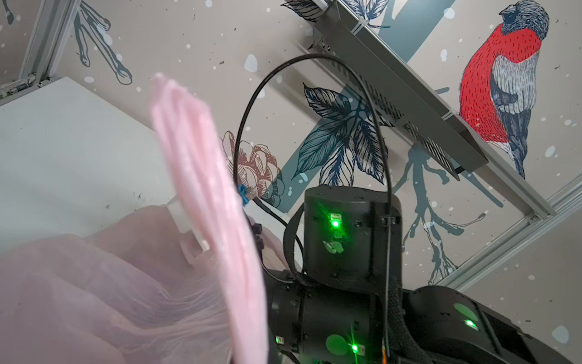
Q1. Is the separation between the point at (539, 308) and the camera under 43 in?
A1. Yes.

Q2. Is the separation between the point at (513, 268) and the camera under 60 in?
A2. Yes.

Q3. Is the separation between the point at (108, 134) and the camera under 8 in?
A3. No.

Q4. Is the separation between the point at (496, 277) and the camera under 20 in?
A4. No.

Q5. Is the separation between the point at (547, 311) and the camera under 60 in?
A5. Yes.

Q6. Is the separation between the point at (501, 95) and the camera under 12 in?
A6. No.

